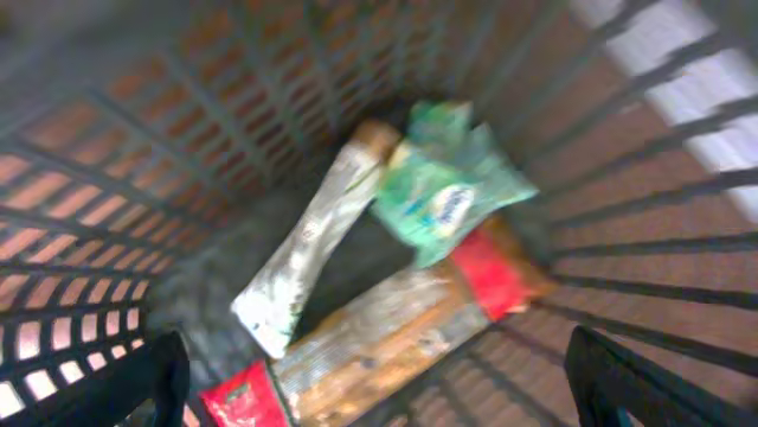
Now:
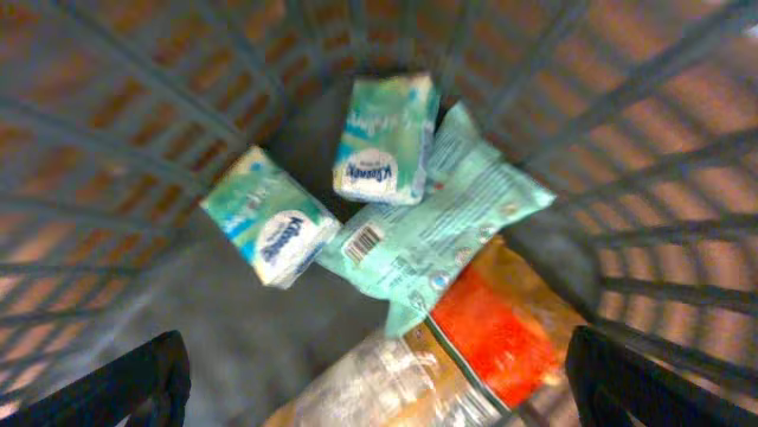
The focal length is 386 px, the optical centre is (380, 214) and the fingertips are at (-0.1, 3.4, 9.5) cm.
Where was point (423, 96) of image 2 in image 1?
[464, 115]
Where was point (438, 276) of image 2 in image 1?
[456, 231]
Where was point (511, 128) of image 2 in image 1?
[517, 142]
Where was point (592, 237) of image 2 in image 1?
[557, 221]
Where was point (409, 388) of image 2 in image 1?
[432, 297]
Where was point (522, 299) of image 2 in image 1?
[508, 253]
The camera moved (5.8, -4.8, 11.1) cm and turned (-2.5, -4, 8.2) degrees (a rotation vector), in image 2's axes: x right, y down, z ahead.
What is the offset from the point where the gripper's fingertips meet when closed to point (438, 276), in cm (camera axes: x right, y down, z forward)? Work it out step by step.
In image 1: (456, 231)
Lens distortion: small
With the camera's turn undone = (456, 231) rotated by (2.5, 4, -8.2) degrees = (485, 201)
Parallax in y = 201 - 276 = -75 px
Pixels from centre = 201 - 214 = -13 px
Depth = (focal length * move down - pixels from centre * move ahead) / parallax = (386 * (-4.8) - (-13) * 11.1) / (-75) = (-1852.8 - (-144.3)) / (-75) = -1708.5 / (-75) = 22.8 cm
Right of the camera = (x - centre x) * depth / focal length = (438 - 380) * 22.8 / 386 = 3.4 cm
Down from the camera = (y - centre y) * depth / focal length = (276 - 214) * 22.8 / 386 = 3.7 cm
From the fingertips = (right, down, depth) - fingertips = (3.4, 3.7, 22.8) - (-0.1, 3.4, 9.5) = (3.5, 0.3, 13.3) cm
If I closed now, would that point be between the fingertips? no
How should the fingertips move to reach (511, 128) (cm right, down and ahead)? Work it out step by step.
In image 1: (517, 142)
Lens distortion: small
With the camera's turn undone = (517, 142) rotated by (2.5, 4, -8.2) degrees = (536, 101)
Parallax in y = 101 - 128 = -27 px
Pixels from centre = 101 - 214 = -113 px
Depth = (focal length * move down - pixels from centre * move ahead) / parallax = (386 * (-4.8) - (-113) * 11.1) / (-27) = (-1852.8 - (-1254.3)) / (-27) = -598.5 / (-27) = 22.2 cm
Right of the camera = (x - centre x) * depth / focal length = (511 - 380) * 22.2 / 386 = 7.5 cm
Down from the camera = (y - centre y) * depth / focal length = (128 - 214) * 22.2 / 386 = -4.9 cm
From the fingertips = (right, down, depth) - fingertips = (7.5, -4.9, 22.2) - (-0.1, 3.4, 9.5) = (7.6, -8.3, 12.7) cm
If I closed now, would that point be between the fingertips? no
